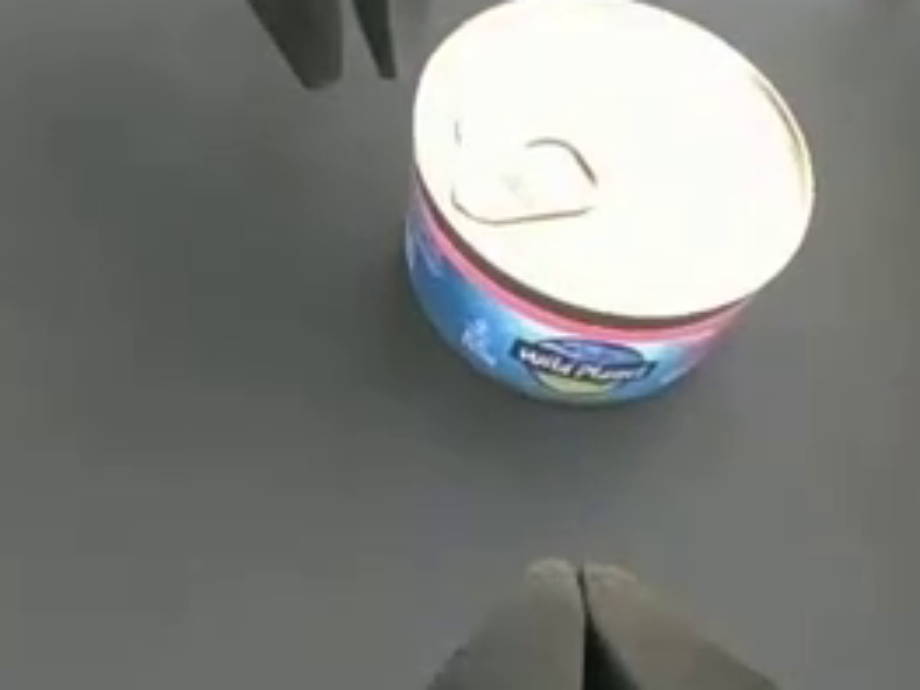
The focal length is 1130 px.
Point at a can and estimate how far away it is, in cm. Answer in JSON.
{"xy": [610, 194], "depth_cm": 23.0}
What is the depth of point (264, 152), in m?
0.28
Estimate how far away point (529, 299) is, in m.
0.22
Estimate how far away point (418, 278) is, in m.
0.26
